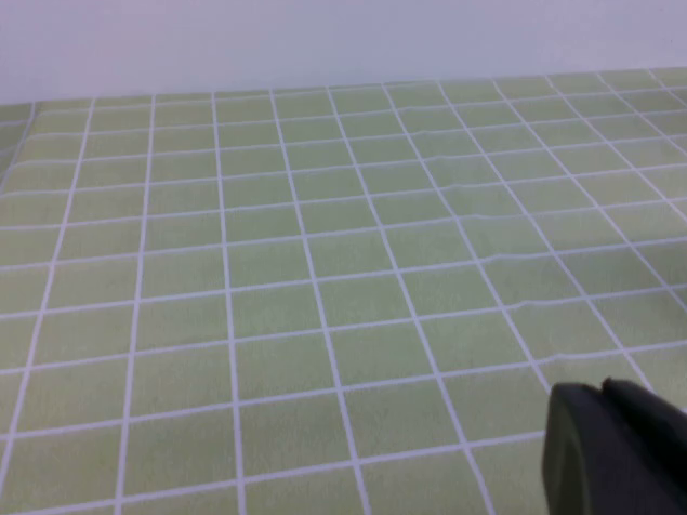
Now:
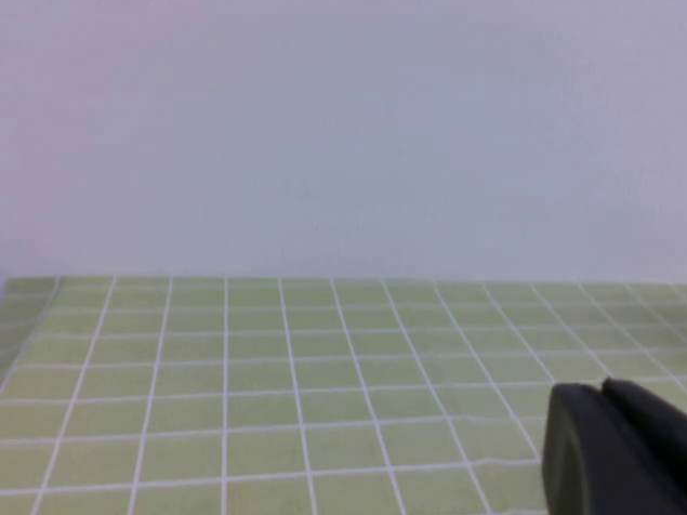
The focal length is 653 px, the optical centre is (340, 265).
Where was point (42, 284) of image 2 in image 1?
[18, 109]
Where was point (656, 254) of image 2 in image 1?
[682, 33]
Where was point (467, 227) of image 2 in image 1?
[475, 14]
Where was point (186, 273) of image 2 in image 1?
[170, 89]
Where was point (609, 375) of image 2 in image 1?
[628, 164]
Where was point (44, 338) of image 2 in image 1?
[26, 163]
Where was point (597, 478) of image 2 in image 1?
on the gripper
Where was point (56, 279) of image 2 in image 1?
[32, 104]
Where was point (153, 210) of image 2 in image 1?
[122, 17]
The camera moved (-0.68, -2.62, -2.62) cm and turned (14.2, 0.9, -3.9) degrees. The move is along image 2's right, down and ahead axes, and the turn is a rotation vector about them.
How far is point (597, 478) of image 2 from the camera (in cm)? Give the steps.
Same point in image 1: it moves with the camera, so can't triangulate
Depth by eye ≈ 7.5 cm
